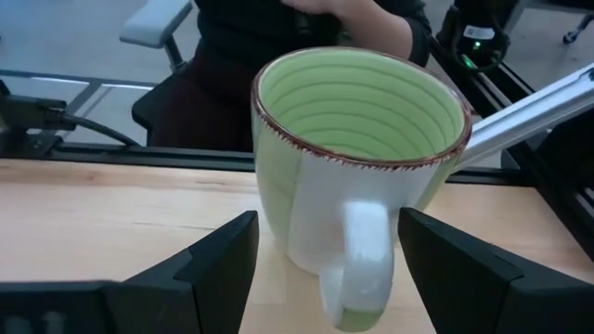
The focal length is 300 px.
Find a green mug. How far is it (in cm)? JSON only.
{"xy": [357, 167], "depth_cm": 10.3}
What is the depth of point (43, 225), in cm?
18.4
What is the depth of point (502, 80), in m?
0.346
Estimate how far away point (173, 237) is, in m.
0.186
